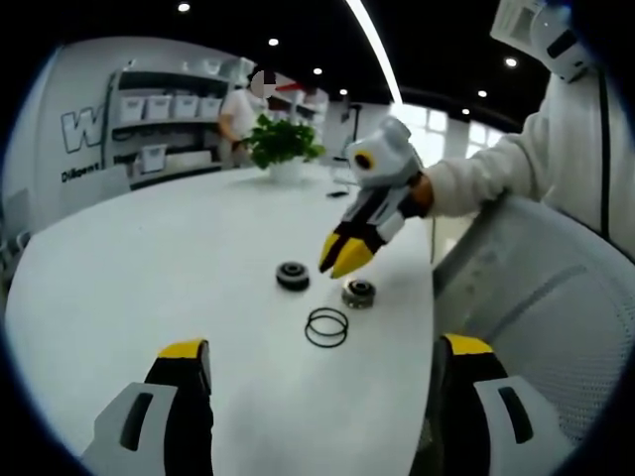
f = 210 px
What's the distance from my viewpoint to the surface at (400,140), in m? Approx. 0.205 metres.
Tell me the distance from the viewpoint to the surface at (370,365). I need it in m. Approx. 0.168 metres.
How far is the surface at (232,343) from me, looking through this camera, in m? Approx. 0.171 metres.
Compared with the surface at (383,91), is the surface at (220,232) closer to the camera? (yes/no) Yes.
So which is further, the surface at (198,349) or the surface at (189,117)? The surface at (189,117).
How much is the distance from the surface at (198,349) to the surface at (400,140), in m? Approx. 0.256 metres.
How far is the surface at (220,232) located from the surface at (232,343), in m? Approx. 0.270 metres.
